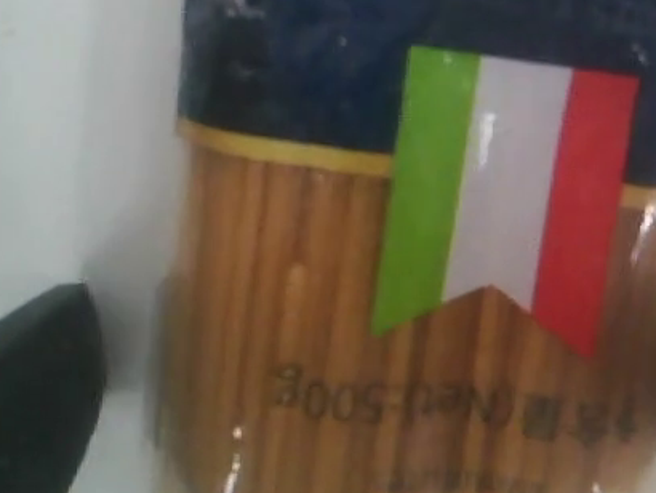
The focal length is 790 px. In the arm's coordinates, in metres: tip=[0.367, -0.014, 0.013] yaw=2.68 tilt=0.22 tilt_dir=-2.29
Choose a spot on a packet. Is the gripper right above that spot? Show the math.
Packet: pixel (300, 312)
Where the gripper would land: (419, 388)
Error right in the image ≈ -0.017 m
Error up in the image ≈ 0.017 m
Image right, in the arm's axes = (cos(yaw), sin(yaw)) = (cos(2.68), sin(2.68)) = (-0.895, 0.445)
Image up, in the arm's axes = (-sin(yaw), cos(yaw)) = (-0.445, -0.895)
Move = error right × image right + error up × image up = -0.017 × (-0.895, 0.445) + 0.017 × (-0.445, -0.895) = (0.008, -0.023) m
Goal = tip + move = (0.367, -0.014) + (0.008, -0.023) = (0.375, -0.037) m
Length of the move = √(0.008² + (-0.023)²) = 0.024 m
Lined up (within 0.02 m)? 0.024 ≥ 0.02, so no
